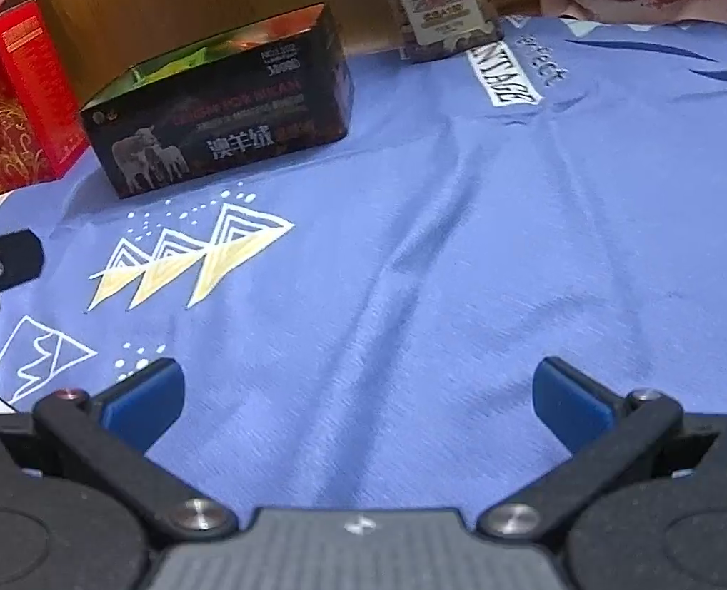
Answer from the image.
If you measured from the camera, would the spot at pixel (39, 346) or the dark open box seen at (221, 126) be closer? Answer: the spot at pixel (39, 346)
I need the actual distance from the dark open box seen at (221, 126) to the spot at pixel (258, 192), not the on-screen one. [mm] Answer: around 67 mm
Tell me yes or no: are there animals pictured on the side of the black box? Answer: yes, there are
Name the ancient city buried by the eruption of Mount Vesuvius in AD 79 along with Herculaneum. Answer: Pompeii
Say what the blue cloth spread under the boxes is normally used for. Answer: covering a surface
Which of the spot at pixel (597, 74) and the spot at pixel (624, 15) is at the greater distance from the camera? Answer: the spot at pixel (624, 15)
How far would I have to move to get from the spot at pixel (39, 346) to the spot at pixel (624, 15) in a straight line? [mm] Answer: around 508 mm
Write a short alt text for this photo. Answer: A gripper faces a printed blue cloth with a dark open box and other packages near the back.
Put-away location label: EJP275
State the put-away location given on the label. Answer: The put-away location is EJP275.
